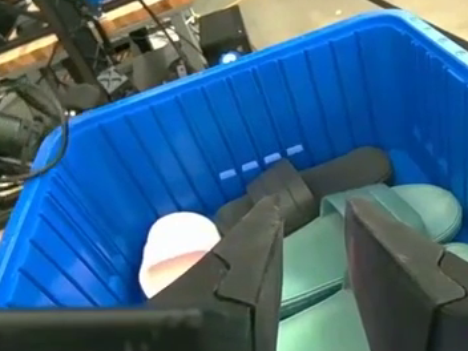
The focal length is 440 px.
* **the black slide @ (359, 169) left-right relation to gripper:** Right
* **remaining stroke from the gripper tips to the black slide @ (359, 169):** 374 mm
